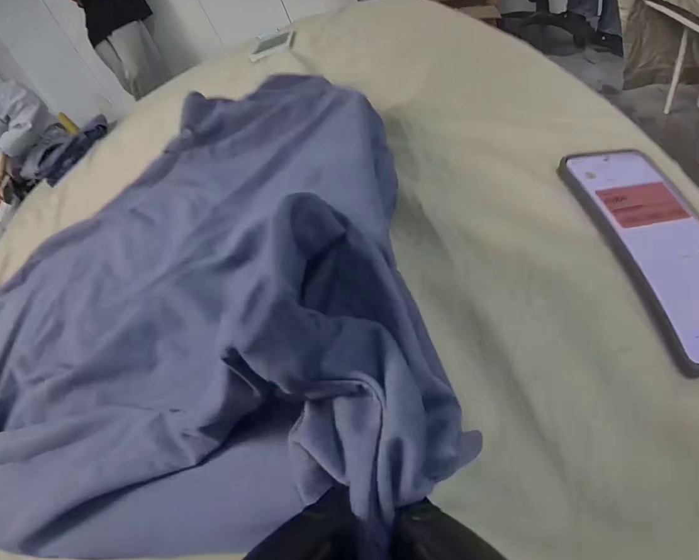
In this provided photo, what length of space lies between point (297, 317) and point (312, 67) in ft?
1.470

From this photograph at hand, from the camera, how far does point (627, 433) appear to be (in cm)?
11.1

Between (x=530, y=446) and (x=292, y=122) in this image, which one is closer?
(x=530, y=446)

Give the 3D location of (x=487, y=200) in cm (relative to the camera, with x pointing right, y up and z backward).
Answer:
(8.3, 5.1, -20.7)

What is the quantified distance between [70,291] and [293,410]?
1.005 ft

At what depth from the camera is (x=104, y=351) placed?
0.217m

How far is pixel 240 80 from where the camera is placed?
0.512 meters

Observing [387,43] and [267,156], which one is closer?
[267,156]

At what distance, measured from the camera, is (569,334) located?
14.6 centimetres

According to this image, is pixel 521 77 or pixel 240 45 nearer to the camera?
pixel 521 77

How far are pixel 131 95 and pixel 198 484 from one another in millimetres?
2572

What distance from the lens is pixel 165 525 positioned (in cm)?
14.1

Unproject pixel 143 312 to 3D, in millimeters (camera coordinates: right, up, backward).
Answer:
(-144, -18, -224)

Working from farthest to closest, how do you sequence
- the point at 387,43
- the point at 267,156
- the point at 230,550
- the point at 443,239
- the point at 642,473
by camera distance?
the point at 387,43 → the point at 267,156 → the point at 443,239 → the point at 230,550 → the point at 642,473

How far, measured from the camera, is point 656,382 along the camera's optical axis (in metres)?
0.118

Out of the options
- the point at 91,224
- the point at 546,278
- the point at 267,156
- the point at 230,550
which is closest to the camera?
the point at 230,550

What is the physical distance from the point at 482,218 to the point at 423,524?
17.3 cm

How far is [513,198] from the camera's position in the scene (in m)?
0.204

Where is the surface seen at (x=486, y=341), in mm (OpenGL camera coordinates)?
(64, -27, -156)

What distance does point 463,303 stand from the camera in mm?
171

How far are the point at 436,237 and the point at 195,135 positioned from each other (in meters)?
0.254

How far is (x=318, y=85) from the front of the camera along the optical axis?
0.300 meters

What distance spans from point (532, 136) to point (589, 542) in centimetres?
26.0
